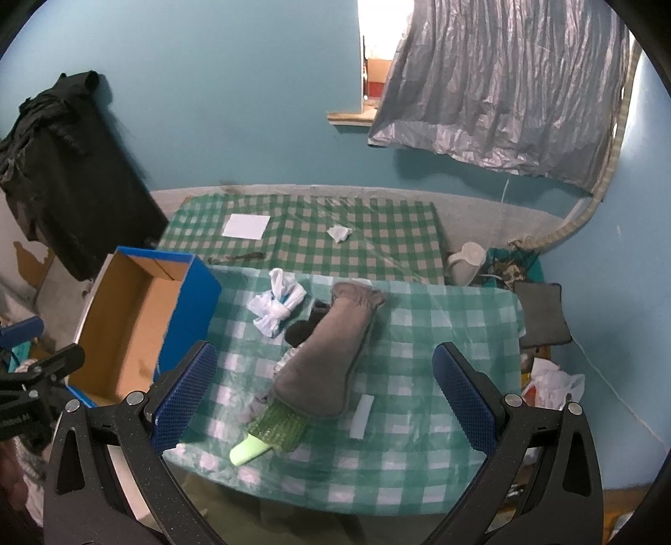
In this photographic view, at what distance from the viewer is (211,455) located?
0.993 feet

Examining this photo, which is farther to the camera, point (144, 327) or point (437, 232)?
point (437, 232)

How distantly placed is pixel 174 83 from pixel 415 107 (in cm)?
80.6

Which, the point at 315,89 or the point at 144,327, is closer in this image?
the point at 144,327

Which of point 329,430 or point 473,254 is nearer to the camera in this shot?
point 329,430

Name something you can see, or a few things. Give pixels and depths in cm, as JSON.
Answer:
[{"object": "white sheet", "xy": [246, 226], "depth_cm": 99.1}, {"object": "crumpled white scrap", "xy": [339, 233], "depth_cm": 91.4}]

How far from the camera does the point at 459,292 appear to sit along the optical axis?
16.39 inches

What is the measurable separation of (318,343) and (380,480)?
9.11 inches

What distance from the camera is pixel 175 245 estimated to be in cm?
98.0

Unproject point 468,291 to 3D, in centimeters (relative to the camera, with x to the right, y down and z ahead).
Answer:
(25.9, 3.8, 41.4)

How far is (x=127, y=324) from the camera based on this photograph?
429 millimetres

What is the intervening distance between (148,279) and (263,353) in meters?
0.331

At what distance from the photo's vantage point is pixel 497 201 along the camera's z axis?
864 mm

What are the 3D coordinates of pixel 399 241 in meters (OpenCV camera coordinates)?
(0.267, -0.106, 0.891)

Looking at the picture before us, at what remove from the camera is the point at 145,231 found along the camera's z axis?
45.20 inches

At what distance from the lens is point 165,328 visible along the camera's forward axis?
422mm

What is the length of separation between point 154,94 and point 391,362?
111.7cm

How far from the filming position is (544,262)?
0.996 metres
